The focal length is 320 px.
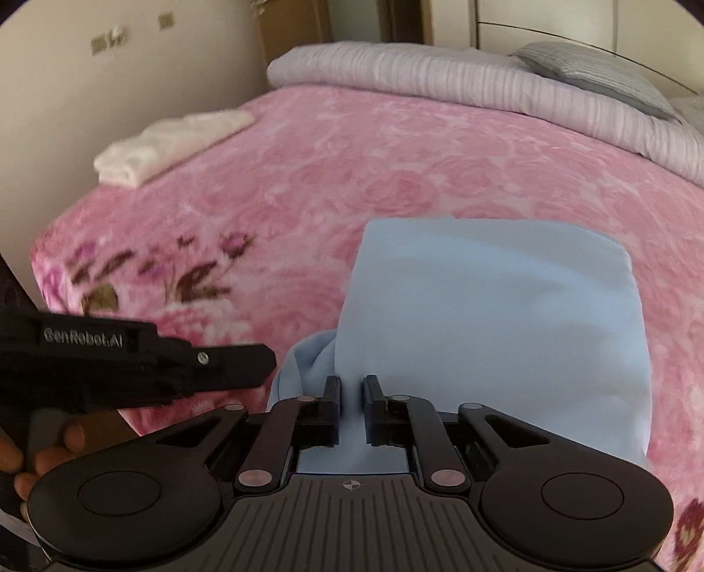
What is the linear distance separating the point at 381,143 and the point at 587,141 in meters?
0.455

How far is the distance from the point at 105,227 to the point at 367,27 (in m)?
3.356

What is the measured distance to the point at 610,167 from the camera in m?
0.422

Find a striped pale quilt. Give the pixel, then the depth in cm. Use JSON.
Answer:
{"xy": [440, 84], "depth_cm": 63.6}

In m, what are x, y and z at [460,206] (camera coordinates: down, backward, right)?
(-0.117, -0.360, 0.131)

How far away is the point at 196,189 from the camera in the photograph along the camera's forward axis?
1.464 ft

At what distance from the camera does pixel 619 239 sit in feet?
0.971

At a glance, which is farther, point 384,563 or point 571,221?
point 571,221

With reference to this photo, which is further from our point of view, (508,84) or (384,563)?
(508,84)

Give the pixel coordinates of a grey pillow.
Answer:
(590, 71)

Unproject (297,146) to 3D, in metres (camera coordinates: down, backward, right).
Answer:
(-0.284, -0.534, -0.092)

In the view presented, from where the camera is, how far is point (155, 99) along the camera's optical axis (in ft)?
3.792

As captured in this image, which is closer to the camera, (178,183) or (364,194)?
(364,194)

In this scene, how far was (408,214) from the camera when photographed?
35.2cm

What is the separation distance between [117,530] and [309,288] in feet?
0.812

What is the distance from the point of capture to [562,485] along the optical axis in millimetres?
48

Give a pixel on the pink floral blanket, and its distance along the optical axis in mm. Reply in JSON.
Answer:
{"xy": [307, 185], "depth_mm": 419}

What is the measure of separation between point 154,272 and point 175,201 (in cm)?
17.2

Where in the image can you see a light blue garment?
(506, 317)

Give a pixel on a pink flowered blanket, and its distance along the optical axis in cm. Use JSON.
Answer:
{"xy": [396, 176], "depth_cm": 41.8}

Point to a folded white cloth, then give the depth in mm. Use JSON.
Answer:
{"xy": [171, 141], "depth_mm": 520}

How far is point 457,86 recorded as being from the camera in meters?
0.618

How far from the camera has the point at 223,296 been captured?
0.277m
